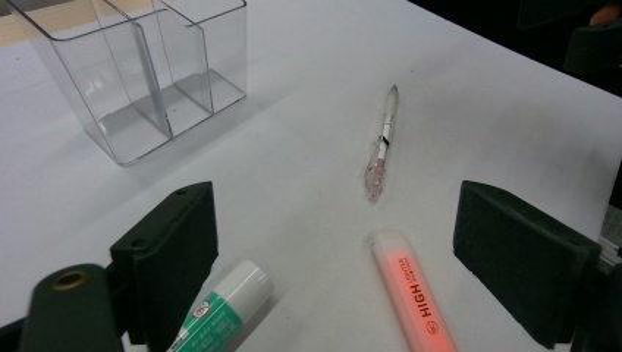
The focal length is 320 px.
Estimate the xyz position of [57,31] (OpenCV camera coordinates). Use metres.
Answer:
(-0.157, -0.090, 0.197)

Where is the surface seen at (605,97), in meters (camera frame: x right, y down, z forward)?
(0.363, -0.097, 0.391)

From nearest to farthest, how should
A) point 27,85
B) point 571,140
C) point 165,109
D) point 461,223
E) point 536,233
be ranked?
point 536,233 < point 461,223 < point 165,109 < point 27,85 < point 571,140

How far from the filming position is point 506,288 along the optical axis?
79mm

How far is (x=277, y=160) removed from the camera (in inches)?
10.23

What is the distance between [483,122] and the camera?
0.328 m

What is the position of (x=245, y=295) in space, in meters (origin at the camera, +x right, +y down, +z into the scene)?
(-0.035, 0.064, 0.170)

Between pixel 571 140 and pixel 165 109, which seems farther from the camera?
pixel 571 140

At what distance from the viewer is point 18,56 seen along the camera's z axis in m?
0.291

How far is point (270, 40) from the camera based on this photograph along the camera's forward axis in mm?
366

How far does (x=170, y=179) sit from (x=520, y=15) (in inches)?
10.98

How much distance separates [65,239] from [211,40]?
162 millimetres

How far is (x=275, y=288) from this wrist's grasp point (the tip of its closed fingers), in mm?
109

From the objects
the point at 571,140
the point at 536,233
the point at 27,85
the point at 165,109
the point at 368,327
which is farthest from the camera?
the point at 571,140

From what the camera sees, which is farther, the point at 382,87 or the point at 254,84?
the point at 382,87

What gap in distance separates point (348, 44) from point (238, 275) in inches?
12.21

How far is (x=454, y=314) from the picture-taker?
0.203 metres

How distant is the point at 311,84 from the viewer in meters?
0.327

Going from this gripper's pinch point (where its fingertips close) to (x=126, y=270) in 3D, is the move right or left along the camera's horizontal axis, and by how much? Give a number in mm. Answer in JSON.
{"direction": "left", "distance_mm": 45}

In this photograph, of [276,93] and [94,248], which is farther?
[276,93]

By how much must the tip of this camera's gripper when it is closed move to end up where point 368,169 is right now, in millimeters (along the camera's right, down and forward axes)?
(38, -13, 150)

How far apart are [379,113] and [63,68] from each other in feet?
0.810

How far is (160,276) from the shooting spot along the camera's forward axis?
0.064 meters

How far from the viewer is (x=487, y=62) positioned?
1.320 feet

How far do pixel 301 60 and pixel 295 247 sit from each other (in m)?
0.220

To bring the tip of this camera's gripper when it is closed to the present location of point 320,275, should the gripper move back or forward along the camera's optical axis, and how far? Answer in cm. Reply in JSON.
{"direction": "forward", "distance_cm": 9.3}

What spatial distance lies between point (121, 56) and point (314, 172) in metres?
0.151
